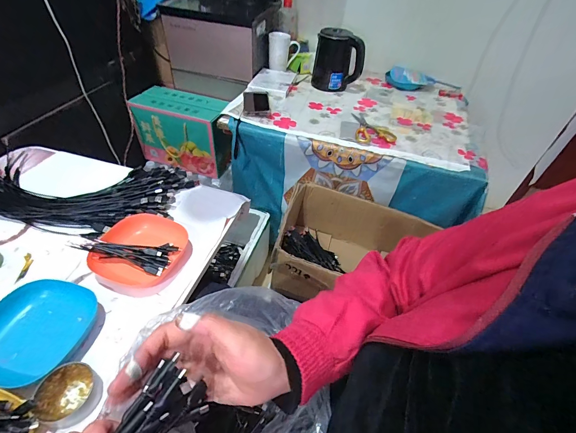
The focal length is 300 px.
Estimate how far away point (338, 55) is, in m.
0.95
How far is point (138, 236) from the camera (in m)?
0.50
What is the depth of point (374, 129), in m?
0.85
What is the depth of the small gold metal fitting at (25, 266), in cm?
49.2
